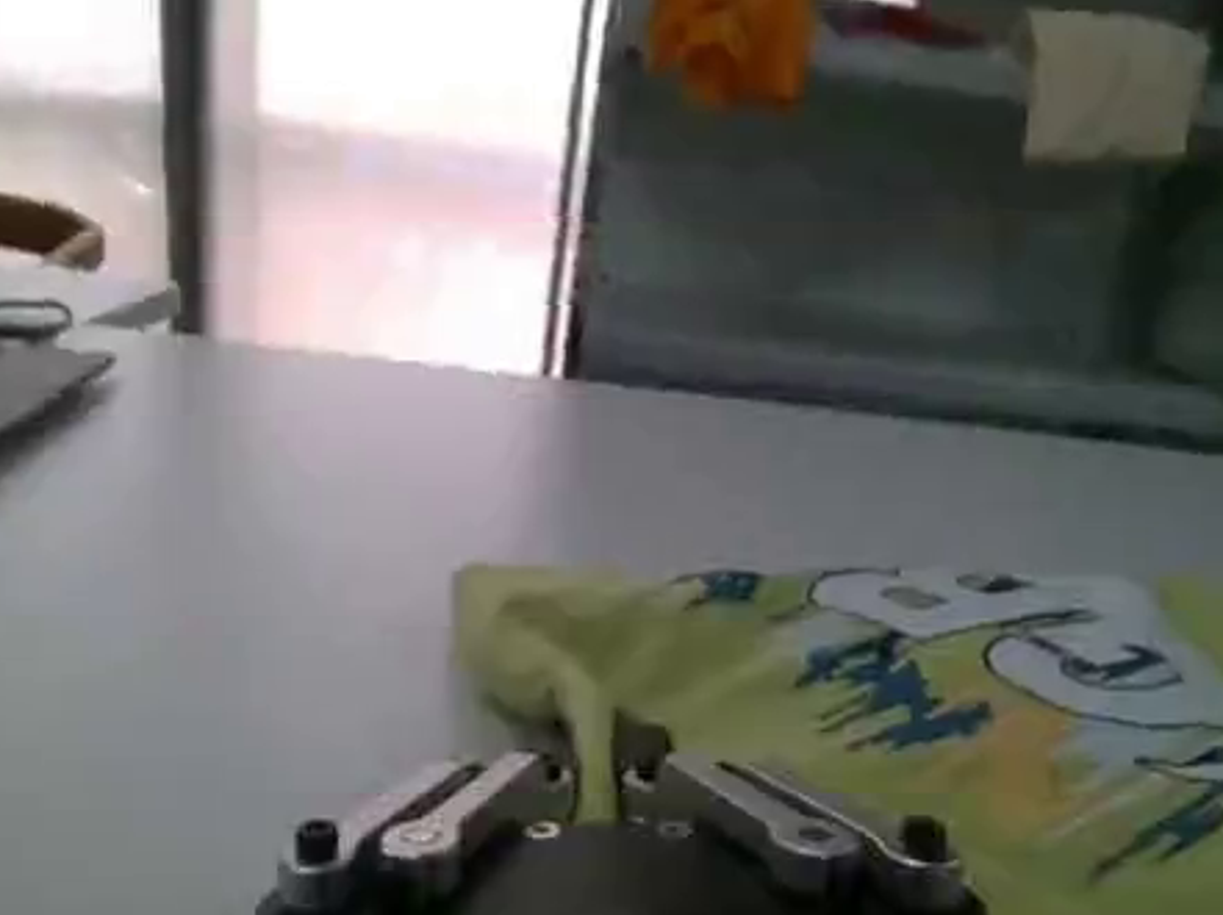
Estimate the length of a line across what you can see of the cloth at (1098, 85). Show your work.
Physical span ~ 19.9 cm
Opposite edges: (1034, 84), (1203, 88)
Span in the image = sqrt((1203 - 1034)**2 + (88 - 84)**2) = 169 px
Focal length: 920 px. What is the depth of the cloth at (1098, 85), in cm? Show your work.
Depth = focal length * physical span / span in the image = 920 * 19.9 / 169 = 108.3 cm
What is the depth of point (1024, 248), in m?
1.466
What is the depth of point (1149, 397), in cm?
117.8
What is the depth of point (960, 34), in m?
1.130
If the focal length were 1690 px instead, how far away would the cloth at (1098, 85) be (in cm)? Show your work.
Depth = focal length * physical span / span in the image = 1690 * 19.9 / 169 = 199.0 cm
